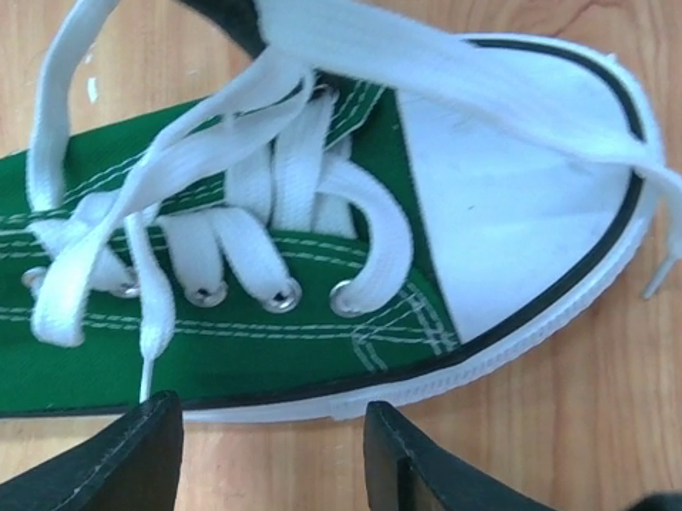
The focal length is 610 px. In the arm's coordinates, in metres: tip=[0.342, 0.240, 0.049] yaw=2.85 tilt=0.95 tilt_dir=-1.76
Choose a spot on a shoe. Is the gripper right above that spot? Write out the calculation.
Shoe: pixel (419, 181)
Going straight down, the gripper lands at: (276, 410)
Offset right in the picture ≈ 0.035 m
Offset up in the picture ≈ 0.052 m
Picture right, in the arm's axes = (cos(yaw), sin(yaw)) = (cos(2.85), sin(2.85)) = (-0.958, 0.287)
Picture up, in the arm's axes = (-sin(yaw), cos(yaw)) = (-0.287, -0.958)
Move = offset right * picture right + offset up * picture up = 0.035 * (-0.958, 0.287) + 0.052 * (-0.287, -0.958) = (-0.048, -0.040) m
Target = tip + move = (0.342, 0.240) + (-0.048, -0.040) = (0.294, 0.200) m
Length of the move = sqrt((-0.048)^2 + (-0.040)^2) = 0.062 m
Lined up (within 0.02 m)? 0.062 >= 0.02, so no
